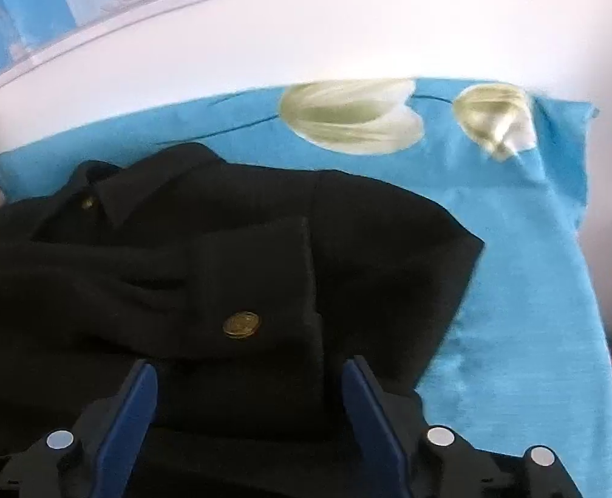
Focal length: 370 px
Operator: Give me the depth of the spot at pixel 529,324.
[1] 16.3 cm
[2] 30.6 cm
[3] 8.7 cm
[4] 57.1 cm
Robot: [1] 16.3 cm
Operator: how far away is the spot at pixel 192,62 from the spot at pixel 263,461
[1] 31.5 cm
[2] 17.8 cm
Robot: [1] 31.5 cm
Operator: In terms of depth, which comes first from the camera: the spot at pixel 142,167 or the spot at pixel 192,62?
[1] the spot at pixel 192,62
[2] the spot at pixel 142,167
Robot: [2] the spot at pixel 142,167
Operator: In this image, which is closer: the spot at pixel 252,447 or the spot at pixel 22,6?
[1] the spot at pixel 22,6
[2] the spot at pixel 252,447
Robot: [2] the spot at pixel 252,447
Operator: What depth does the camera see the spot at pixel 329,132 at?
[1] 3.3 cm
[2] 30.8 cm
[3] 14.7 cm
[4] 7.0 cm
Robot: [2] 30.8 cm
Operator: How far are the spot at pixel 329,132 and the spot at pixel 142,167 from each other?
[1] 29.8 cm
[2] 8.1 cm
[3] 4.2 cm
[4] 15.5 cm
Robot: [4] 15.5 cm
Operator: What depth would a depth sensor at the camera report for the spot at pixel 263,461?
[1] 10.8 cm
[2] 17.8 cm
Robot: [1] 10.8 cm
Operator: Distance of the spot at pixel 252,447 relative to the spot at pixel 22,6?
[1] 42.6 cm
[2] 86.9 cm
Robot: [1] 42.6 cm
